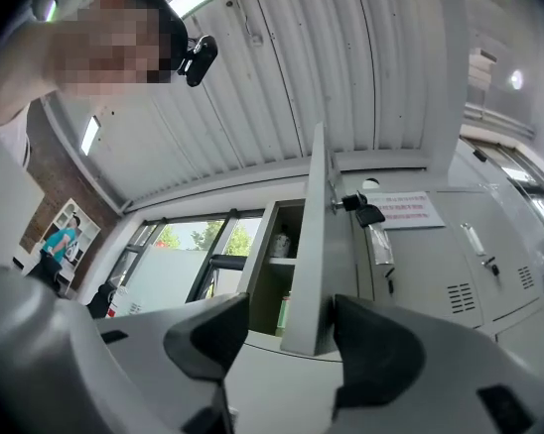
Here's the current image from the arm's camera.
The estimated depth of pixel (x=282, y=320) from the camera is 1.1 ft.
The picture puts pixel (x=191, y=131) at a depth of 5.0 ft.
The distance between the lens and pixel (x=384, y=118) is 3.2 ft.
